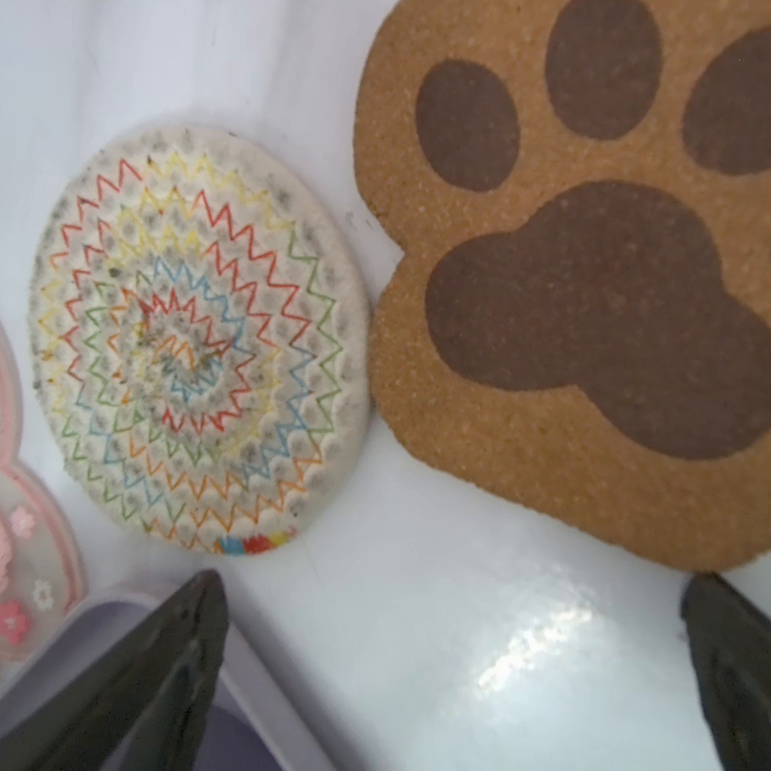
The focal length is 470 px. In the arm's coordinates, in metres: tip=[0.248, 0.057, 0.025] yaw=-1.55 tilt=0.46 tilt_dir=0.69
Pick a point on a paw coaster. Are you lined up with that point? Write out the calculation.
Paw coaster: at (717, 241)
Spot straight below the gripper: (464, 555)
Gap right in the picture ≈ 0.048 m
Gap up in the picture ≈ 0.066 m
Picture right, in the arm's axes = (cos(yaw), sin(yaw)) = (cos(-1.55), sin(-1.55)) = (0.021, -1.000)
Picture up, in the arm's axes = (-sin(yaw), cos(yaw)) = (1.000, 0.021)
Move = gap right * picture right + gap up * picture up = 0.048 * (0.021, -1.000) + 0.066 * (1.000, 0.021) = (0.067, -0.047) m
Goal = tip + move = (0.248, 0.057) + (0.067, -0.047) = (0.315, 0.010) m
Length of the move = sqrt(0.067^2 + (-0.047)^2) = 0.082 m
Lined up (within 0.02 m)? 0.082 >= 0.02, so no
